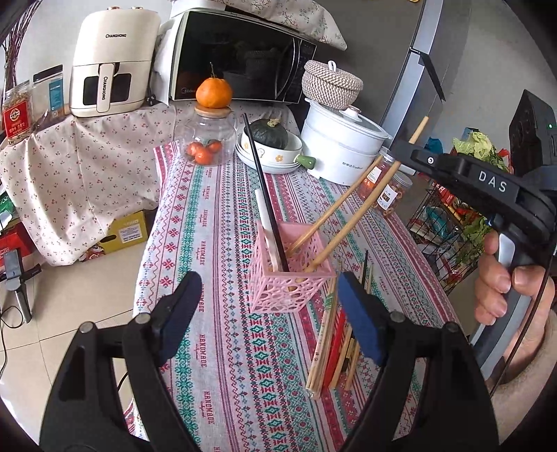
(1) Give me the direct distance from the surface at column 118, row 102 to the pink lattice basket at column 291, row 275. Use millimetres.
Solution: approx 552 millimetres
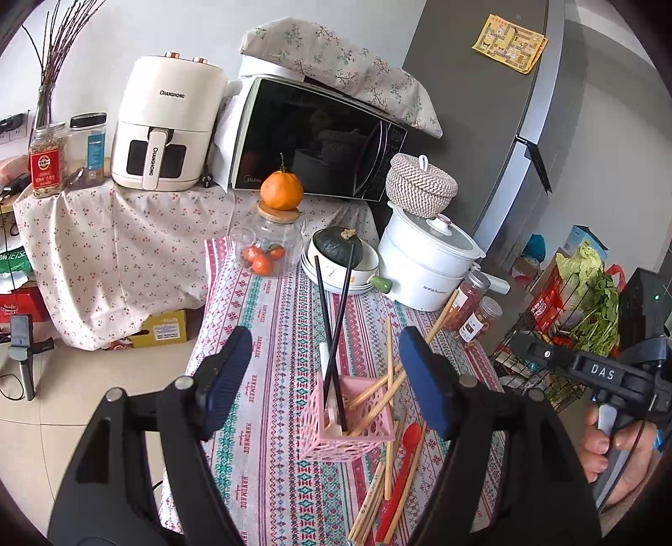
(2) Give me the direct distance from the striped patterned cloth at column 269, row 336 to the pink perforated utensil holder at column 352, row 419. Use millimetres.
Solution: approx 181 millimetres
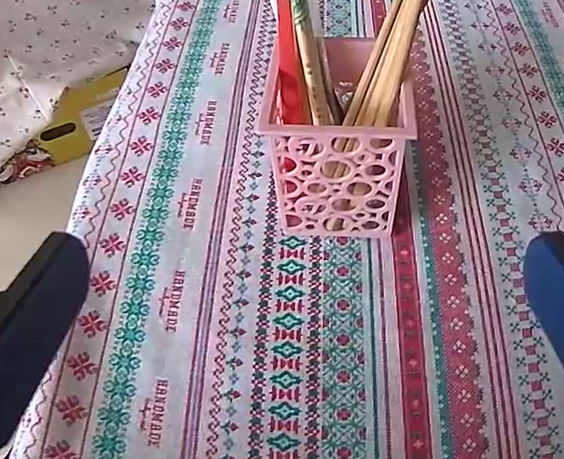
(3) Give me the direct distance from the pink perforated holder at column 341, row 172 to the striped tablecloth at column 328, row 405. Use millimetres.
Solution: approx 126 millimetres
